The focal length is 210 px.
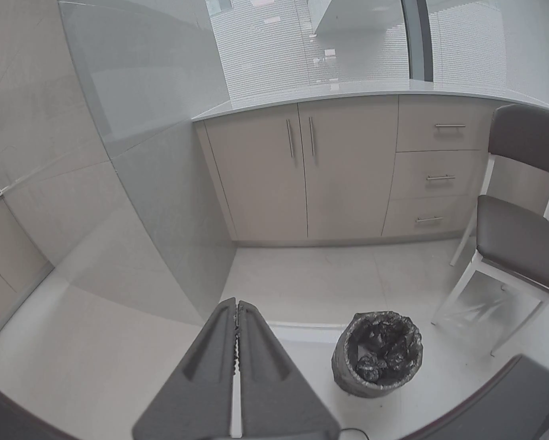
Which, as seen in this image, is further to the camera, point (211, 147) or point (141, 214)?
point (211, 147)

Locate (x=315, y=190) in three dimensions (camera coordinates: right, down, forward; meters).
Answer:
(0.180, -0.126, 0.892)

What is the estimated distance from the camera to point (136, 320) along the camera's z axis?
863 mm

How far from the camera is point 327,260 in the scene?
1.112 metres

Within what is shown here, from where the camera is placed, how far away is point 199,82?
74.8 centimetres

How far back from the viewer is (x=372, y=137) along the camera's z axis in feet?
2.374

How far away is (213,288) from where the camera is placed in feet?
2.954

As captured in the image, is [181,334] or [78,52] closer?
[78,52]

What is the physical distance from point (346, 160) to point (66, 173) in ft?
3.190

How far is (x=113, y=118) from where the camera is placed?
1.137 ft

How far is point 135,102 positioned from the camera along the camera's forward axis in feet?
1.336

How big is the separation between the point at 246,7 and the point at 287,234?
1.291 m

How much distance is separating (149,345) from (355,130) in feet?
4.145

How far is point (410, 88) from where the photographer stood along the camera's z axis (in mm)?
611

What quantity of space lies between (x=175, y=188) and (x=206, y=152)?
0.271 m

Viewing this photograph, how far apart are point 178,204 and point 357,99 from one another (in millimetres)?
726

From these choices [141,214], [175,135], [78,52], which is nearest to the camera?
[78,52]

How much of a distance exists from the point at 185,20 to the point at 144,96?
53.8 cm

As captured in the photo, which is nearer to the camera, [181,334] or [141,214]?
[141,214]

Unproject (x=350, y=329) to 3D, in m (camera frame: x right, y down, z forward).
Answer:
(0.233, 0.324, 0.577)

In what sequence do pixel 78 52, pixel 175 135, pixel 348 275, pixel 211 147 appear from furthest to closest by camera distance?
pixel 348 275
pixel 211 147
pixel 175 135
pixel 78 52

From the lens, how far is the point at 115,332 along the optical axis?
0.791 metres

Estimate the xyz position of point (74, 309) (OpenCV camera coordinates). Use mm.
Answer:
(-1212, 616, 862)
